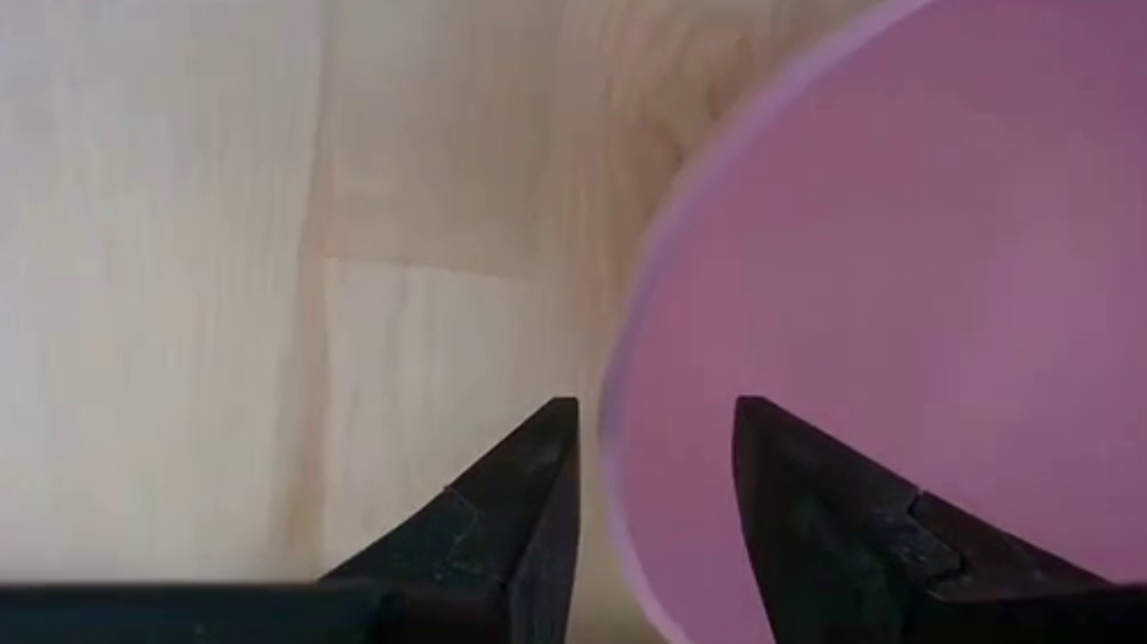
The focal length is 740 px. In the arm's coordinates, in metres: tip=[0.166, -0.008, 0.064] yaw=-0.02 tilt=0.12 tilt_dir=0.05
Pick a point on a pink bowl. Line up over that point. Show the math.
Pink bowl: at (988, 238)
Where the gripper would land: (606, 286)
Offset right in the picture ≈ 0.080 m
Offset up in the picture ≈ 0.016 m
Picture right, in the arm's axes = (cos(yaw), sin(yaw)) = (cos(-0.02), sin(-0.02)) = (1.000, -0.020)
Picture up, in the arm's axes = (-sin(yaw), cos(yaw)) = (0.020, 1.000)
Move = offset right · picture right + offset up · picture up = 0.080 · (1.000, -0.020) + 0.016 · (0.020, 1.000) = (0.080, 0.014) m
Target = tip + move = (0.166, -0.008) + (0.080, 0.014) = (0.246, 0.006) m
Length of the move = √(0.080² + 0.014²) = 0.081 m
Lined up before the move (within 0.02 m)? 0.081 ≥ 0.02, so no
